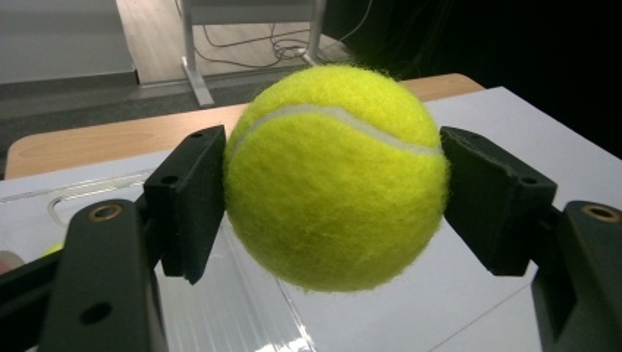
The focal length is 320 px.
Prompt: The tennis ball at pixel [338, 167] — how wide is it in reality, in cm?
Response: 6.6 cm

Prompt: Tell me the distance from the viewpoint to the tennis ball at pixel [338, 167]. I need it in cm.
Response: 8.0 cm

